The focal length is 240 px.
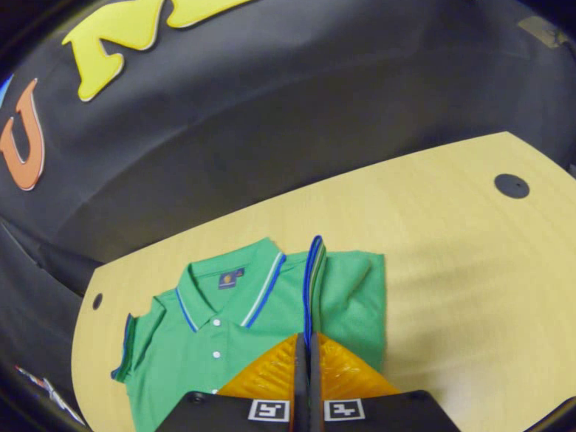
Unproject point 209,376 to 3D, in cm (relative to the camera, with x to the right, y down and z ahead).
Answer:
(-9.0, 19.3, 19.0)

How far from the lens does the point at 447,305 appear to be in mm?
165

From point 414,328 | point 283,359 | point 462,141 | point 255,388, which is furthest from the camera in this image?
point 462,141

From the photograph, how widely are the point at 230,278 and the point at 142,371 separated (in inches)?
8.49

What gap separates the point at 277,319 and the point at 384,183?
0.829ft

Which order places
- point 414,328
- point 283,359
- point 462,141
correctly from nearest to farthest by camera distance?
point 283,359 → point 414,328 → point 462,141

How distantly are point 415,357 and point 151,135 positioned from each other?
0.447 metres

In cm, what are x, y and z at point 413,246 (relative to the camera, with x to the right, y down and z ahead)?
(13.5, 3.6, 22.9)

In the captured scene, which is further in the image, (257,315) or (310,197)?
(310,197)

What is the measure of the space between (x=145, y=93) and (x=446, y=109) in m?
0.460

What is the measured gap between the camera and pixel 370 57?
23.6 cm

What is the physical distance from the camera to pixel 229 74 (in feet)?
0.828

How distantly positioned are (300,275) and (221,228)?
0.196m

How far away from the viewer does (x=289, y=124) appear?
312 millimetres

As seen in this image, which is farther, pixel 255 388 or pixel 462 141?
pixel 462 141

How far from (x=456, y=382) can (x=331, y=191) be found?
32.2cm

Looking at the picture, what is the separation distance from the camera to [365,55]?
23.5 centimetres

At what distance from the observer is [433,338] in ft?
0.487

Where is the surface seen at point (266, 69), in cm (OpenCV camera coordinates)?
(-3.1, -21.4, 25.2)

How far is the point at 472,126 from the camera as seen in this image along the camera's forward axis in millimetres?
301

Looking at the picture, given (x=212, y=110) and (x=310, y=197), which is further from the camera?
(x=310, y=197)

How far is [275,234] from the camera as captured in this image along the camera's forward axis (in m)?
0.334

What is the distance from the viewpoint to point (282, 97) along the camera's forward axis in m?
0.282
